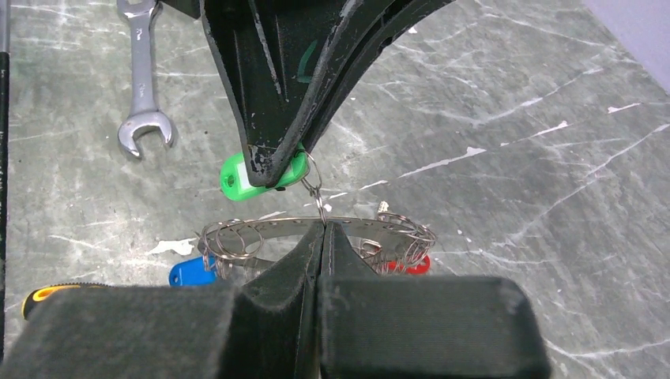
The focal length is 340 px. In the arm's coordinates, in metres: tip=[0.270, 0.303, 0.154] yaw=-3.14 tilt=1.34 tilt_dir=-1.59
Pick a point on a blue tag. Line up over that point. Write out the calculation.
Blue tag: pixel (191, 276)
Spot straight below the gripper: (317, 291)
Gap right in the picture ≈ -0.095 m
Gap up in the picture ≈ 0.005 m
Picture right, in the arm's axes = (cos(yaw), sin(yaw)) = (cos(-3.14), sin(-3.14)) = (-1.000, -0.002)
Picture up, in the arm's axes = (-sin(yaw), cos(yaw)) = (0.002, -1.000)
Move = gap right × picture right + gap up × picture up = -0.095 × (-1.000, -0.002) + 0.005 × (0.002, -1.000) = (0.095, -0.005) m
Goal = tip + move = (0.270, 0.303) + (0.095, -0.005) = (0.365, 0.298) m
Length of the move = √(0.095² + (-0.005)²) = 0.095 m
Lined up before the move (within 0.02 m)? 0.095 ≥ 0.02, so no
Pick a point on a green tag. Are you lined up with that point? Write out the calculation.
Green tag: pixel (238, 189)
Spot straight below the gripper: (317, 291)
Gap right in the picture ≈ -0.042 m
Gap up in the picture ≈ 0.021 m
Picture right, in the arm's axes = (cos(yaw), sin(yaw)) = (cos(-3.14), sin(-3.14)) = (-1.000, -0.002)
Picture up, in the arm's axes = (-sin(yaw), cos(yaw)) = (0.002, -1.000)
Move = gap right × picture right + gap up × picture up = -0.042 × (-1.000, -0.002) + 0.021 × (0.002, -1.000) = (0.042, -0.021) m
Goal = tip + move = (0.270, 0.303) + (0.042, -0.021) = (0.312, 0.282) m
Length of the move = √(0.042² + (-0.021)²) = 0.047 m
Lined up (within 0.02 m)? 0.047 ≥ 0.02, so no
